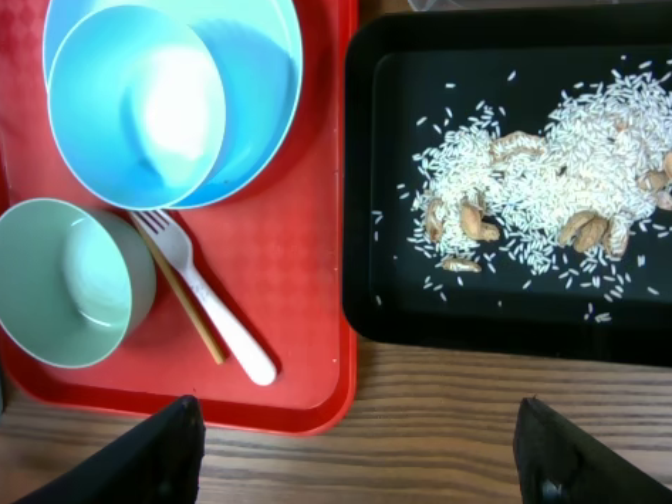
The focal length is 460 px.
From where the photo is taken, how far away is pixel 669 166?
25.3 centimetres

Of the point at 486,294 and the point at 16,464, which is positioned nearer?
the point at 486,294

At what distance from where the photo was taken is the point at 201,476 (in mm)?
381

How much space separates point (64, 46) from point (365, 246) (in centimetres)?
21.9

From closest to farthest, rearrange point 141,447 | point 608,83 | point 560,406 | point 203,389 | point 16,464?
point 141,447, point 608,83, point 560,406, point 203,389, point 16,464

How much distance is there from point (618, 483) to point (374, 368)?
0.27m

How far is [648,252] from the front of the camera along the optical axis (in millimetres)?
266

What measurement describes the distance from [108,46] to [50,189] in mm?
131

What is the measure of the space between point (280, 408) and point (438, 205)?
0.19 m

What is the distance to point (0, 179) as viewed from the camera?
37.0 centimetres

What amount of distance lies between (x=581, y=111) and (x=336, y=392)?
0.24 metres

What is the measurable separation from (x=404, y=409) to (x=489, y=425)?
5.9 centimetres

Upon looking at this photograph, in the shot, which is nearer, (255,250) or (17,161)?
(255,250)

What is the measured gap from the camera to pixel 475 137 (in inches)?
10.96

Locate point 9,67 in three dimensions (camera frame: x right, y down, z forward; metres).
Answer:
(-0.243, -0.138, 0.352)

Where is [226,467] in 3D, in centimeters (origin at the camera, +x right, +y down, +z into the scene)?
(-8.7, 17.3, 37.3)

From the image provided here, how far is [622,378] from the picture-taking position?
287 mm

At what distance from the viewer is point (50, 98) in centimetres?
29.0

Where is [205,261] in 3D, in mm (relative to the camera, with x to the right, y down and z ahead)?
(-95, 7, 341)

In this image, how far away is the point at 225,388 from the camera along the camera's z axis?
0.36 meters

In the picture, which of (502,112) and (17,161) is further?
(17,161)

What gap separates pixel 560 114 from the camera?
26.5 cm

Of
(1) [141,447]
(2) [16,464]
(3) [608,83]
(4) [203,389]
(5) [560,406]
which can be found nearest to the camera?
(1) [141,447]
